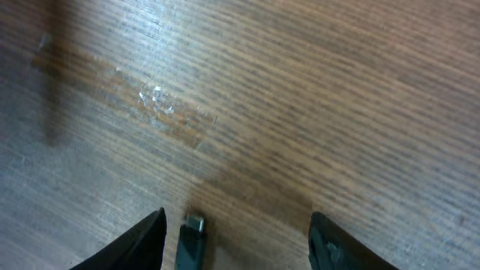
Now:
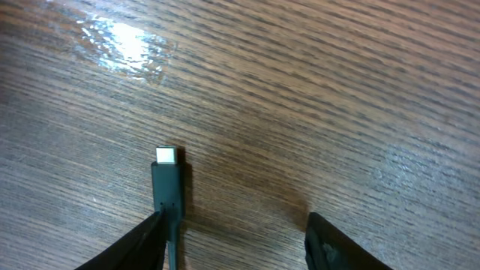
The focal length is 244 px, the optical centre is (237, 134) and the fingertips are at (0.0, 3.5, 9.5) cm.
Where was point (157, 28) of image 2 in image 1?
[201, 103]
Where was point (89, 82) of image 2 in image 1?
[135, 137]
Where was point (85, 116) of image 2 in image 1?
[126, 165]
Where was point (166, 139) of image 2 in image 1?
[193, 197]
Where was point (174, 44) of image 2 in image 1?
[213, 118]
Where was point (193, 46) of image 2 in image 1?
[230, 122]
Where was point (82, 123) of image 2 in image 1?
[122, 171]
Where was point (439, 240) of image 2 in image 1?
out of view
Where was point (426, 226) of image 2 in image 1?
out of view
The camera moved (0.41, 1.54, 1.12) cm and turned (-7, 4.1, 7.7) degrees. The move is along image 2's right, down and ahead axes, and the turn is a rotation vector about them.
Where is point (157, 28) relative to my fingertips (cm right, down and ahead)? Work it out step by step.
Match in image 1: (201, 103)
Lens distortion: small
Without the rotation = (201, 103) rotated by (7, -4.1, -7.7) degrees = (176, 78)
Disparity in y = 78 - 28 = 50 px
Pixels from centre = 78 - 134 = -56 px
Depth = (focal length × move down - pixels from centre × move ahead) / disparity = (244 × 1.54 - (-56) × 1.12) / 50 = (375.76 - (-62.72)) / 50 = 438.48 / 50 = 8.8 cm
Right of the camera = (x - centre x) × depth / focal length = (157 - 237) × 8.8 / 244 = -2.9 cm
Down from the camera = (y - centre y) × depth / focal length = (28 - 134) × 8.8 / 244 = -3.8 cm
From the fingertips = (right, down, depth) - fingertips = (-2.9, -3.8, 8.8) - (0.0, 3.5, 9.5) = (-2.9, -7.3, -0.7) cm
Would the fingertips close on that exact spot? no
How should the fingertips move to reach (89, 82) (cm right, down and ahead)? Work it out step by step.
Match in image 1: (135, 137)
Lens distortion: small
Without the rotation = (135, 137) rotated by (7, -4.1, -7.7) degrees = (113, 122)
Disparity in y = 122 - 82 = 40 px
Pixels from centre = 122 - 134 = -12 px
Depth = (focal length × move down - pixels from centre × move ahead) / disparity = (244 × 1.54 - (-12) × 1.12) / 40 = (375.76 - (-13.44)) / 40 = 389.2 / 40 = 9.7 cm
Right of the camera = (x - centre x) × depth / focal length = (89 - 237) × 9.7 / 244 = -5.9 cm
Down from the camera = (y - centre y) × depth / focal length = (82 - 134) × 9.7 / 244 = -2.1 cm
From the fingertips = (right, down, depth) - fingertips = (-5.9, -2.1, 9.7) - (0.0, 3.5, 9.5) = (-5.9, -5.6, 0.2) cm
Would the fingertips close on that exact spot? no
